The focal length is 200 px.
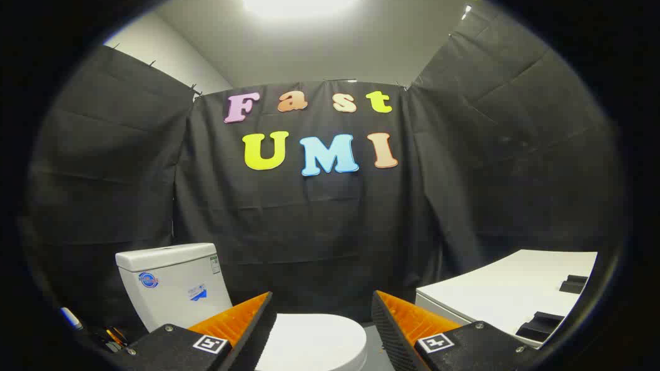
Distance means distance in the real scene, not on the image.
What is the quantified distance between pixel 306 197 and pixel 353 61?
2.555m

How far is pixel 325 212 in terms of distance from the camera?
123.4cm

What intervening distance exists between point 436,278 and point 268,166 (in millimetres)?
1383

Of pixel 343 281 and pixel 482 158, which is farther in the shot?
pixel 343 281

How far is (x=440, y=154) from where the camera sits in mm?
1109

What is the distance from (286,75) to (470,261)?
3481 mm

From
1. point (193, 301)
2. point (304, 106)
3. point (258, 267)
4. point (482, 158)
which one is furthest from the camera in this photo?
point (304, 106)

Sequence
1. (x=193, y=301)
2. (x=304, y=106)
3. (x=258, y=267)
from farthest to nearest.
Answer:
(x=304, y=106), (x=258, y=267), (x=193, y=301)

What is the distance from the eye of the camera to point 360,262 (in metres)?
1.142

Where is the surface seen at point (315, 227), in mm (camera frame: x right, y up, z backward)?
(-86, -284, -1198)

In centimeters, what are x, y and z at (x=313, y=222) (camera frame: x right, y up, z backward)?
(-10.2, -25.5, -120.8)

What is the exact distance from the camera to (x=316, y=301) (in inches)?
41.05

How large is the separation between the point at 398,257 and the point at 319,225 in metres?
0.553

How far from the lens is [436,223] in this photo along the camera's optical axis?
3.500 feet

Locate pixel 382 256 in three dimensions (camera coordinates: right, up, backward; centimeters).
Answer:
(32.8, -49.6, -116.5)

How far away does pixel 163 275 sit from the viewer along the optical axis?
0.335 m

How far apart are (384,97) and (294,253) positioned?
5.168 feet

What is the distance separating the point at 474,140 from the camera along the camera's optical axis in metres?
0.866

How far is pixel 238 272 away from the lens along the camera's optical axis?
3.515 feet

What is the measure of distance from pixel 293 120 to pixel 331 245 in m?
1.101

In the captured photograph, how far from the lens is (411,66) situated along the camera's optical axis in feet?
7.778

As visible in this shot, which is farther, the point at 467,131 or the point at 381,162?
the point at 381,162
